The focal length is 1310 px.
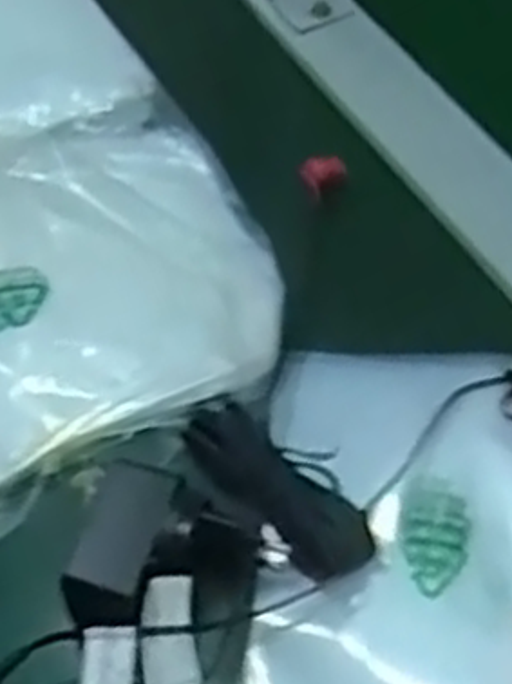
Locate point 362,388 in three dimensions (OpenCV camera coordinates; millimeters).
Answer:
(46, 20, 572)

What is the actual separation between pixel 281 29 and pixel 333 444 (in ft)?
0.927

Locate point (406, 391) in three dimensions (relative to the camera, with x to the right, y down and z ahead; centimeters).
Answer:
(6.5, 2.1, 57.0)

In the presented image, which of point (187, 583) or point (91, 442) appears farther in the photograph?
point (91, 442)

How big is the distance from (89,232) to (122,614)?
0.176 metres

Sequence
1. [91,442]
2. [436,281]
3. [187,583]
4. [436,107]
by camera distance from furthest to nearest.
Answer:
[436,107]
[436,281]
[91,442]
[187,583]

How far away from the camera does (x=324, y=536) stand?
52.2 centimetres

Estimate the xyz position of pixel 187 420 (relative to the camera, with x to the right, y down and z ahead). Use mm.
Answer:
(-30, 34, 576)

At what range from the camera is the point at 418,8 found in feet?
2.653

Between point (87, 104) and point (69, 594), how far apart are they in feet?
0.856

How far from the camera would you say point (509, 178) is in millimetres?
724

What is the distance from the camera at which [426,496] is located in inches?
21.45

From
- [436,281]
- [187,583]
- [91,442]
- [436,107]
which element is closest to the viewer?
[187,583]

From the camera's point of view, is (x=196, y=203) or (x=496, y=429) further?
(x=196, y=203)

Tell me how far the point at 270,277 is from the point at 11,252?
12.1 cm

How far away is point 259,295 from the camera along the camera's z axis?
58.9 centimetres

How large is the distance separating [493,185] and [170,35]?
27.2cm

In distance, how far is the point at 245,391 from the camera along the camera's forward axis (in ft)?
1.918

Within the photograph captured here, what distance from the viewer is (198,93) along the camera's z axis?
89.7cm

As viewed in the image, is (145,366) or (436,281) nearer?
(145,366)

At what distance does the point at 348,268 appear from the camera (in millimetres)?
654

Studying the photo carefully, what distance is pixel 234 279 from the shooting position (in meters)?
0.587

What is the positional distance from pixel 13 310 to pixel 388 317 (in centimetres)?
18.4
